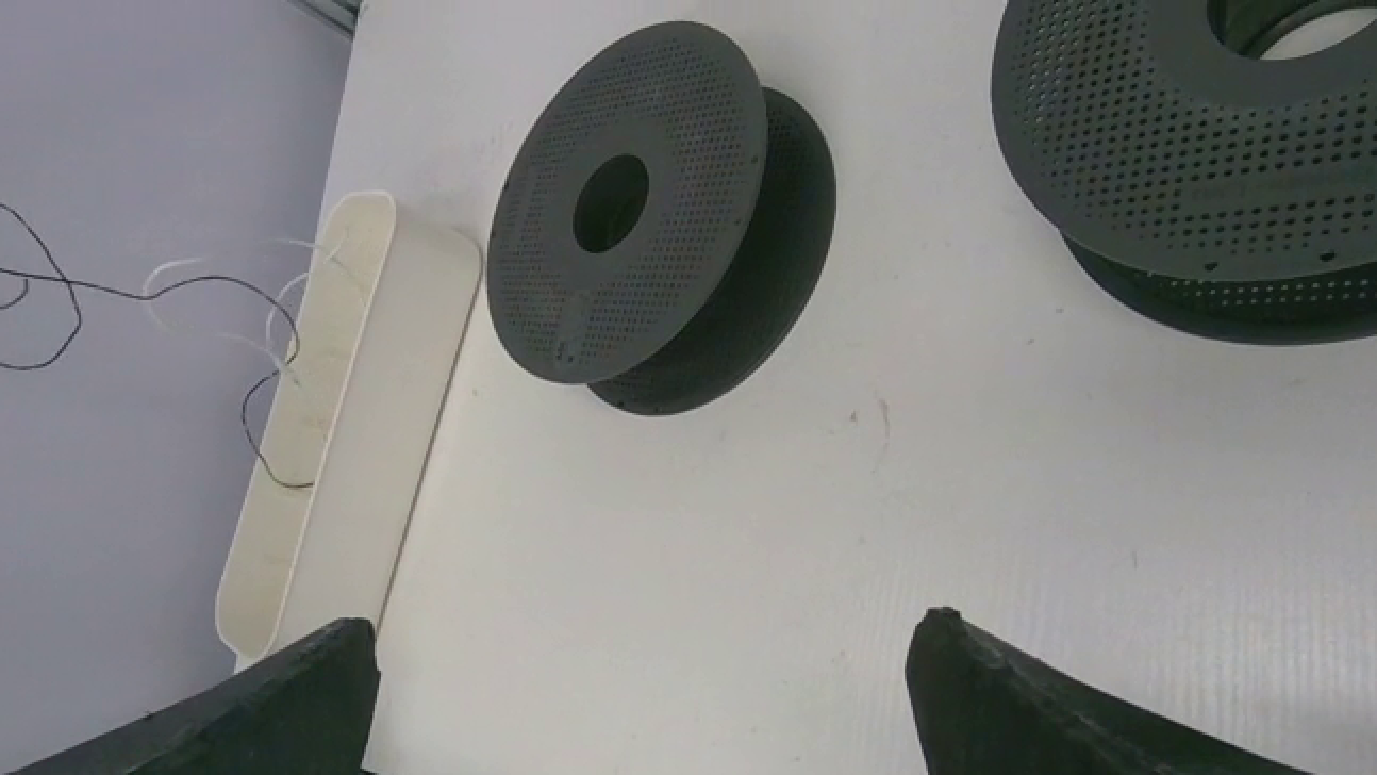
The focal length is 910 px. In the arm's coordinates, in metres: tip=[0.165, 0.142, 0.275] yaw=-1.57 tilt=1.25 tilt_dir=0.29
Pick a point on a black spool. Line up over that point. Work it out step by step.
Black spool: at (662, 228)
Spot straight below the gripper: (1099, 694)
Error right in the image: about -0.157 m
Error up in the image: about 0.233 m
Image right, in the arm's axes = (cos(yaw), sin(yaw)) = (cos(-1.57), sin(-1.57)) = (0.001, -1.000)
Image up, in the arm's axes = (-sin(yaw), cos(yaw)) = (1.000, 0.001)
Move = error right * image right + error up * image up = -0.157 * (0.001, -1.000) + 0.233 * (1.000, 0.001) = (0.233, 0.157) m
Target = tip + move = (0.165, 0.142) + (0.233, 0.157) = (0.398, 0.299) m
Length of the move = sqrt(0.233^2 + 0.157^2) = 0.281 m
Lined up before the move (within 0.02 m)? 0.281 >= 0.02, so no
